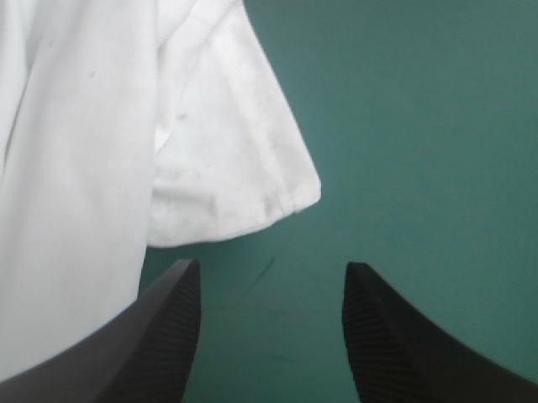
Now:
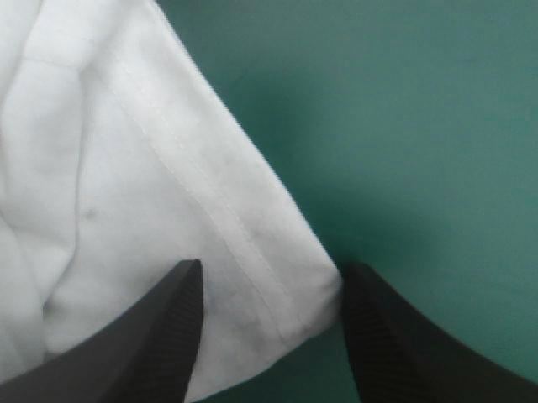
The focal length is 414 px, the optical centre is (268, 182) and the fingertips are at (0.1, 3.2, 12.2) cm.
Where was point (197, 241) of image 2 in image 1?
[240, 145]
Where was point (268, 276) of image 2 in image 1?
[277, 171]
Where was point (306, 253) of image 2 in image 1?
[301, 162]
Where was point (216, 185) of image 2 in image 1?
[258, 112]
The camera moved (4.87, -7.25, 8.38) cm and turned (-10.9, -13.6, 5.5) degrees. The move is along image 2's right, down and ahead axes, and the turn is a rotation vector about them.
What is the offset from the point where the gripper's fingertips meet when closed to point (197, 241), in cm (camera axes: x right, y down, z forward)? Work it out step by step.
Same point in image 1: (240, 145)
Lens distortion: small
With the camera's turn undone = (240, 145) rotated by (10.9, 13.6, -5.5) degrees = (332, 60)
Disparity in y = 60 - 241 = -181 px
Pixels from centre = 60 - 182 = -122 px
Depth = (focal length · move down - pixels from centre · move ahead) / disparity = (414 · (-7.25) - (-122) · 8.38) / (-181) = (-3001.5 - (-1022.36)) / (-181) = -1979.14 / (-181) = 10.9 cm
Right of the camera = (x - centre x) · depth / focal length = (197 - 268) · 10.9 / 414 = -1.9 cm
Down from the camera = (y - centre y) · depth / focal length = (241 - 182) · 10.9 / 414 = 1.6 cm
From the fingertips = (right, down, depth) - fingertips = (-1.9, 1.6, 10.9) - (0.1, 3.2, 12.2) = (-2.0, -1.6, -1.3) cm
Would the fingertips close on that exact spot? no
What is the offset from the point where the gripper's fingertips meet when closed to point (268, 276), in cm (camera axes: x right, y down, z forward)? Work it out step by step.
Same point in image 1: (277, 171)
Lens distortion: small
With the camera's turn undone = (277, 171) rotated by (10.9, 13.6, -5.5) degrees = (374, 83)
Disparity in y = 83 - 276 = -193 px
Pixels from centre = 83 - 182 = -99 px
Depth = (focal length · move down - pixels from centre · move ahead) / disparity = (414 · (-7.25) - (-99) · 8.38) / (-193) = (-3001.5 - (-829.62)) / (-193) = -2171.88 / (-193) = 11.3 cm
Right of the camera = (x - centre x) · depth / focal length = (268 - 268) · 11.3 / 414 = 0.0 cm
Down from the camera = (y - centre y) · depth / focal length = (276 - 182) · 11.3 / 414 = 2.6 cm
From the fingertips = (right, down, depth) - fingertips = (0.0, 2.6, 11.3) - (0.1, 3.2, 12.2) = (-0.1, -0.6, -0.9) cm
Would the fingertips close on that exact spot? yes
